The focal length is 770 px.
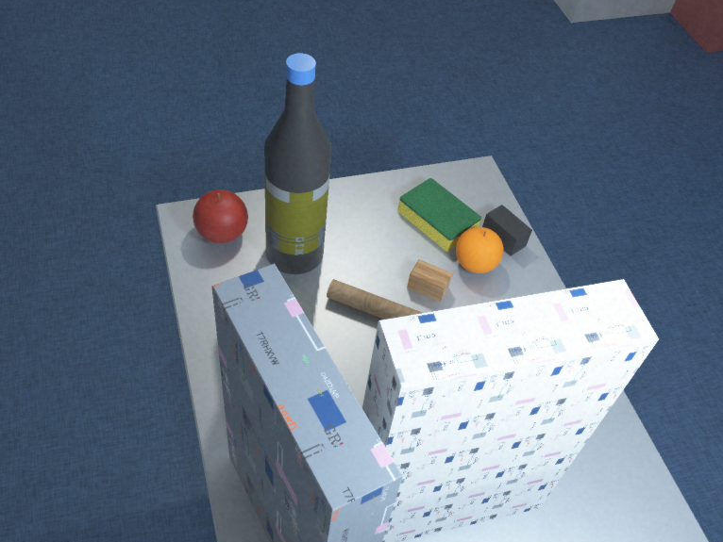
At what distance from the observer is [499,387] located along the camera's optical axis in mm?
566

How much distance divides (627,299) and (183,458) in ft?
3.611

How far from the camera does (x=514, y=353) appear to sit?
0.551m

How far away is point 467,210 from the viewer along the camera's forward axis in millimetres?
1054

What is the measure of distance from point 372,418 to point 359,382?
0.277 metres

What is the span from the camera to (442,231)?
40.41 inches

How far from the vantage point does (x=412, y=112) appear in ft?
7.177

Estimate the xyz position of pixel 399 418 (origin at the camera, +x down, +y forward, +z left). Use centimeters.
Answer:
(10.7, 56.2, -2.8)

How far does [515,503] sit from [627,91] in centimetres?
184.7

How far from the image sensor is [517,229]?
1.032m

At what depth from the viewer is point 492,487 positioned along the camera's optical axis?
73.5 cm

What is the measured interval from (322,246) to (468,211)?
0.212 meters

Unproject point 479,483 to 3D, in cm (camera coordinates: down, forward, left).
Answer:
(19.7, 71.5, -11.0)

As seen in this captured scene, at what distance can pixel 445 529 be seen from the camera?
79.9 cm

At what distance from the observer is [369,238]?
1047 mm

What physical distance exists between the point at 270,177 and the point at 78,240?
3.506 feet

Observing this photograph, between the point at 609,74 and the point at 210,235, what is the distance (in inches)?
70.38

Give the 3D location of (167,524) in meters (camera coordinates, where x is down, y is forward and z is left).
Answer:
(0.462, 1.404, 0.353)
